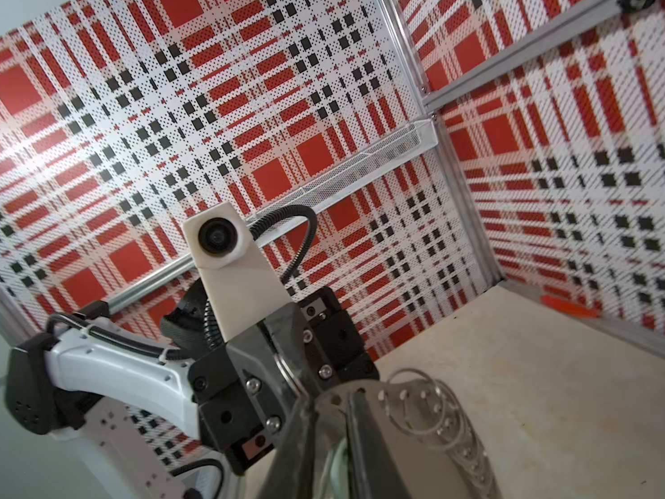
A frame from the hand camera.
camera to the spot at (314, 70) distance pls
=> 0.685 metres
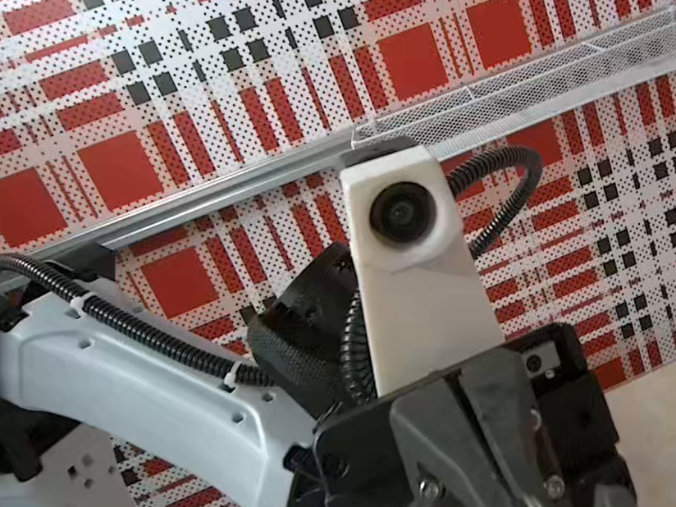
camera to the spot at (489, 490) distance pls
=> 0.135 metres
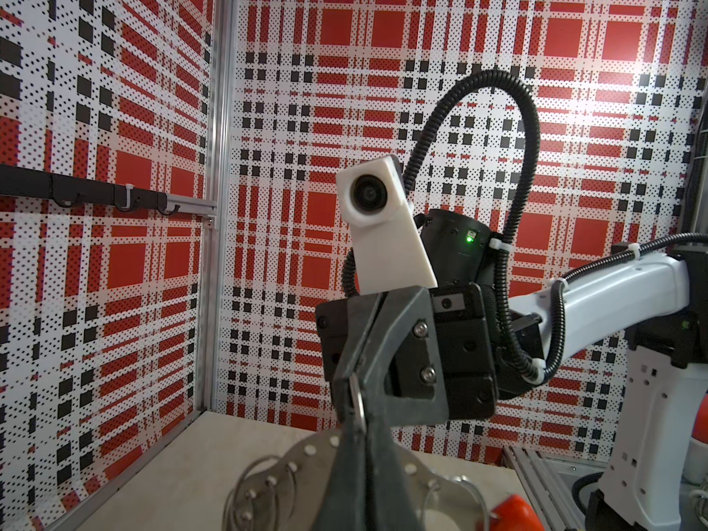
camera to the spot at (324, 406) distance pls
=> 0.746 metres
